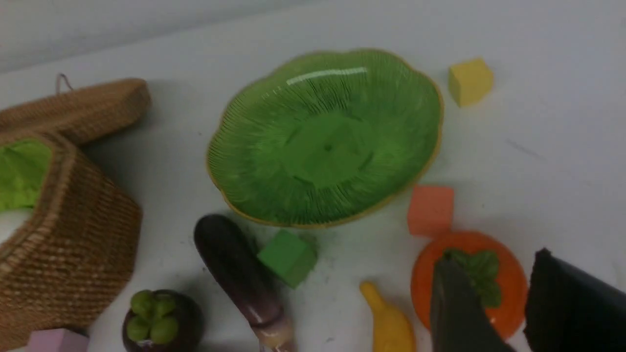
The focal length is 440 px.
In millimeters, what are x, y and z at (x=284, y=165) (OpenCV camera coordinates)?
(-43, -20, 494)

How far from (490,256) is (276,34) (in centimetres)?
48.1

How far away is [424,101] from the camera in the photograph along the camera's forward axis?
45.9 cm

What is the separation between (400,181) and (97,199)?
0.958ft

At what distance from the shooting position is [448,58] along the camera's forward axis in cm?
53.2

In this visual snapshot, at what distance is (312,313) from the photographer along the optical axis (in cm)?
38.6

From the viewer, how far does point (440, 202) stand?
0.378 meters

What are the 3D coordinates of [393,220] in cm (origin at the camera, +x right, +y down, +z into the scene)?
(6.8, 3.5, 42.0)

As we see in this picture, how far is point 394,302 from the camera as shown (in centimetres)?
37.3

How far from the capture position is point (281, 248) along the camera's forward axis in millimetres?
393

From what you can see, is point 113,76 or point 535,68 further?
point 113,76

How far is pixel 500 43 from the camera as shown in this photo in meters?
0.525

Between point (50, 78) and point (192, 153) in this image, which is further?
point (50, 78)

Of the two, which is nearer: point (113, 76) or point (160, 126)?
point (160, 126)

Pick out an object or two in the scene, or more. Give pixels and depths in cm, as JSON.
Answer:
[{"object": "persimmon", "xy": [464, 244], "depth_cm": 32.2}]

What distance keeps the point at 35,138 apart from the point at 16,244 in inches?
5.07

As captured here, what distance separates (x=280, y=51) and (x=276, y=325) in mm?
407

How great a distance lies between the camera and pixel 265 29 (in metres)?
0.675
